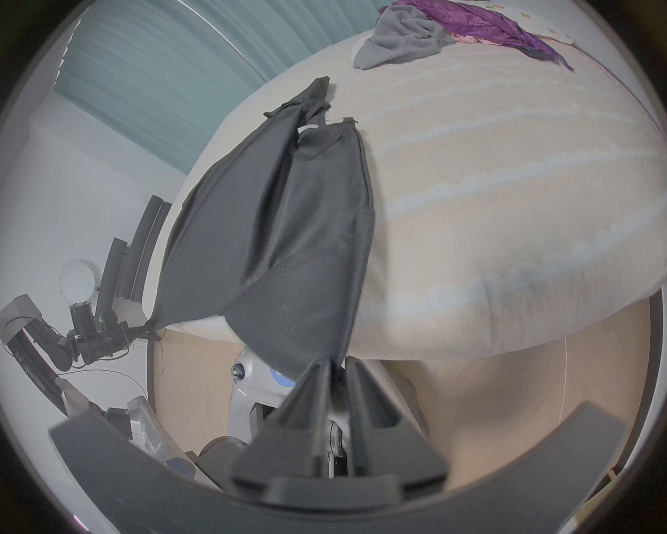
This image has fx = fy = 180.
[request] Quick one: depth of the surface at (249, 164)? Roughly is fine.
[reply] 29 centimetres
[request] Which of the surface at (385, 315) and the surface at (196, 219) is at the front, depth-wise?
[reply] the surface at (385, 315)
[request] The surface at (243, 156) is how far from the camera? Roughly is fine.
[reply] 32 centimetres
